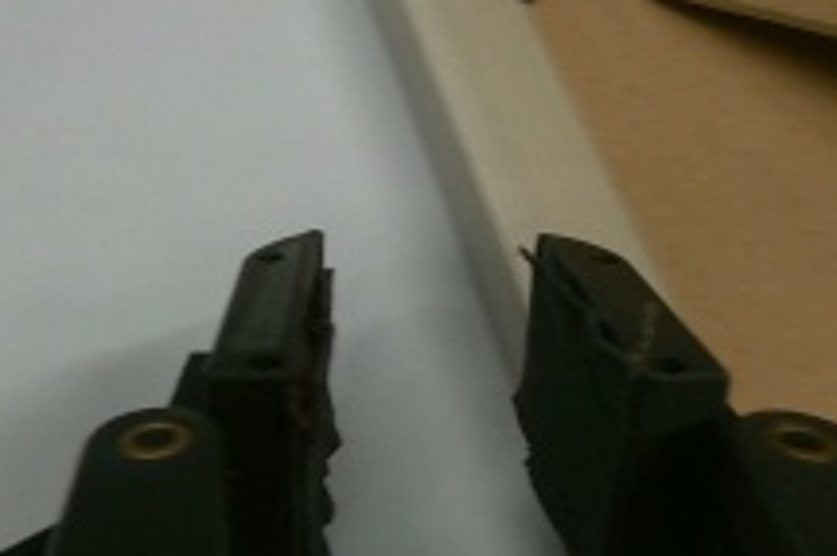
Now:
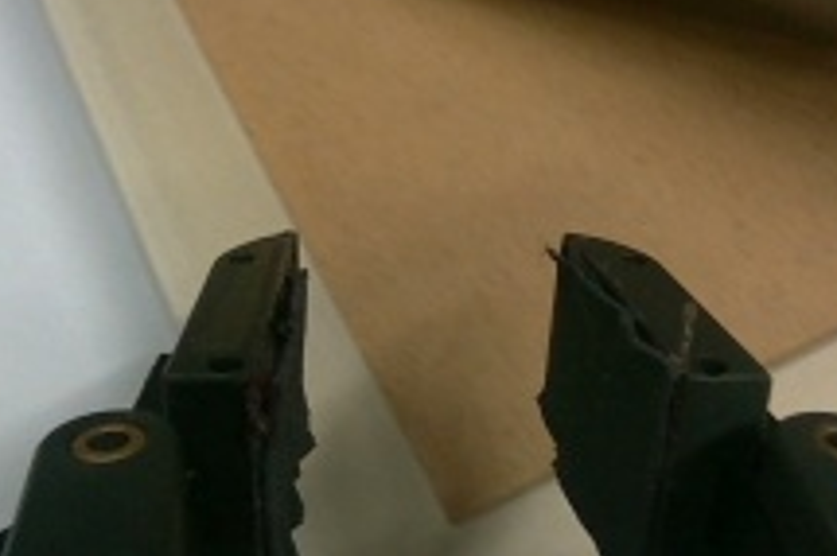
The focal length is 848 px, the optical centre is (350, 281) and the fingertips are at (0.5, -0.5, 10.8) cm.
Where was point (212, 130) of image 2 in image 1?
[574, 175]
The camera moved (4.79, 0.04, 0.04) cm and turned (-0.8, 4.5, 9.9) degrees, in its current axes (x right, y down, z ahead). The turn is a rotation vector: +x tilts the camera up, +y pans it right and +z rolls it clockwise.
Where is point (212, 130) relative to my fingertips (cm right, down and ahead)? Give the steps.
Same point in image 1: (574, 175)
Lens distortion: small
Corrected for the turn = (574, 175) rotated by (0.8, -4.5, -9.9) degrees = (483, 134)
Shift in x = 483 - 212 = 271 px
Pixels from centre = 483 - 350 = 133 px
Depth = (focal length * move right - pixels from centre * move ahead) / shift = (848 * 4.79 - 133 * 0.04) / 271 = (4061.92 - 5.32) / 271 = 4056.6 / 271 = 15.0 cm
Right of the camera = (x - centre x) * depth / focal length = (212 - 350) * 15.0 / 848 = -2.4 cm
Down from the camera = (y - centre y) * depth / focal length = (130 - 281) * 15.0 / 848 = -2.7 cm
Offset = (right, down, depth) - fingertips = (-2.4, -2.7, 15.0) - (0.5, -0.5, 10.8) = (-2.9, -2.2, 4.2) cm
If I closed now, would that point be between the fingertips? no
